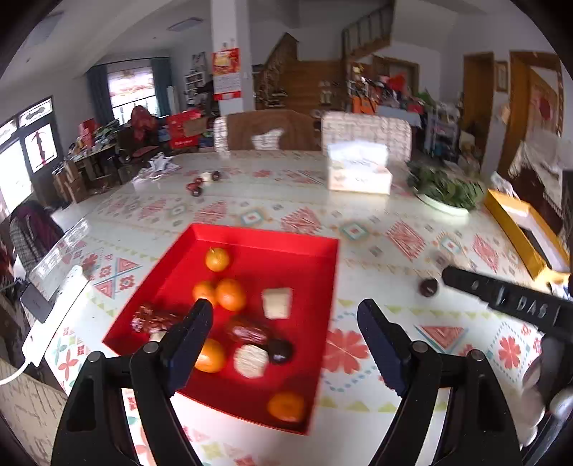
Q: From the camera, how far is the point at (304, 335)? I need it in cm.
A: about 22.1 cm
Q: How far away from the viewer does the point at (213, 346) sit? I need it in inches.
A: about 7.2 in
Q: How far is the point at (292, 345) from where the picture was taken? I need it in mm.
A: about 197 mm
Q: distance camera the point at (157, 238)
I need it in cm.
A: about 37.4 cm
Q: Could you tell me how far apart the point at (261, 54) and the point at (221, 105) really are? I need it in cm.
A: about 275.4 cm
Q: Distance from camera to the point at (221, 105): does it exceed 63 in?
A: yes
